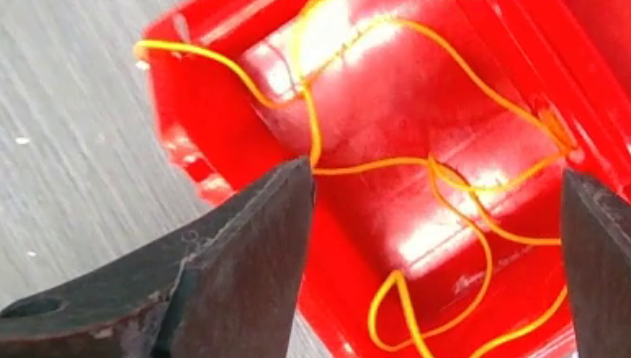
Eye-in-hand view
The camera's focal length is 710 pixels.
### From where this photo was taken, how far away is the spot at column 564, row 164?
roughly 297 mm

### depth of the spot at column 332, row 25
roughly 298 mm

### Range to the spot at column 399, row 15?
roughly 294 mm

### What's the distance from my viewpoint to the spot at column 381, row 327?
roughly 269 mm

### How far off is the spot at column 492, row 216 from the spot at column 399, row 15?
roughly 97 mm

